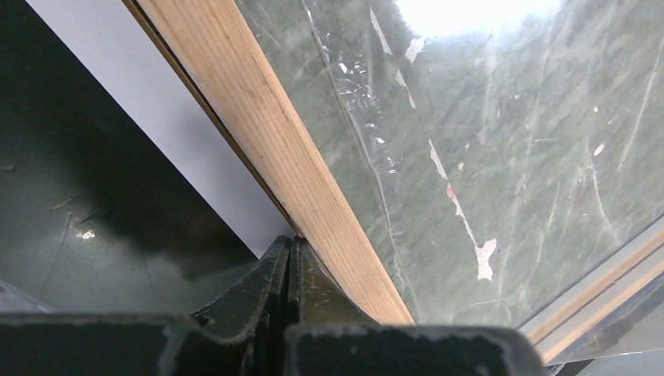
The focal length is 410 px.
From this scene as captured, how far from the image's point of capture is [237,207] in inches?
4.97

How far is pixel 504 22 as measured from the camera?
0.510ft

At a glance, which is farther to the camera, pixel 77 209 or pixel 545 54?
pixel 545 54

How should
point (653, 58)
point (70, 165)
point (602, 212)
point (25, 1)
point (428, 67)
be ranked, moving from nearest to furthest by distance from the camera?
point (25, 1) < point (70, 165) < point (428, 67) < point (653, 58) < point (602, 212)

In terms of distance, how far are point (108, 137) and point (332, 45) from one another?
0.230ft

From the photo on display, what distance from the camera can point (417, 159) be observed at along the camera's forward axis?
6.61 inches

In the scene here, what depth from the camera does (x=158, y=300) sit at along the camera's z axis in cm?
13.7

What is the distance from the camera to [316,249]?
141 millimetres

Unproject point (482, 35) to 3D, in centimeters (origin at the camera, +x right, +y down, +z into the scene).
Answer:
(5.5, -5.5, 15.3)

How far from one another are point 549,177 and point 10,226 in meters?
0.227

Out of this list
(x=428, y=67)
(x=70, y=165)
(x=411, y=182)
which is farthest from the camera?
(x=411, y=182)

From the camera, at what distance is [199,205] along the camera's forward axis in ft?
0.403

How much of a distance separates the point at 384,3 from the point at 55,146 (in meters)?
0.102

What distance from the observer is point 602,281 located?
29.9 cm

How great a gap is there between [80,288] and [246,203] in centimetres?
5.8

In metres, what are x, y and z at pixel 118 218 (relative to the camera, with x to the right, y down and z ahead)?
(-0.062, 0.009, 0.115)

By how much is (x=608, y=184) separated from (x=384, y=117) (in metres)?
0.173

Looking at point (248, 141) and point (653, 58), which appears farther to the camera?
point (653, 58)

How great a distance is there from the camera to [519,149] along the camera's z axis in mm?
194

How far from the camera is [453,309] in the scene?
0.238 meters

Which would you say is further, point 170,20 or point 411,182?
point 411,182

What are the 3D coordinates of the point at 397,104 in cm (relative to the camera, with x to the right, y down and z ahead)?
(2.4, -3.0, 15.1)

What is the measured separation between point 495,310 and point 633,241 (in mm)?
125
